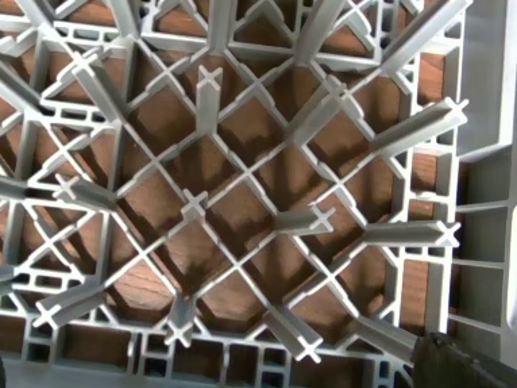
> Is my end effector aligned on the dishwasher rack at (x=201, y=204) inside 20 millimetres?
No.
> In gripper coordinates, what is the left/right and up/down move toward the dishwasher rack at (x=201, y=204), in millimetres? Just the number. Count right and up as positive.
(-1, -43)
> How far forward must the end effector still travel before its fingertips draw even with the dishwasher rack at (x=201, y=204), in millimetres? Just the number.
164
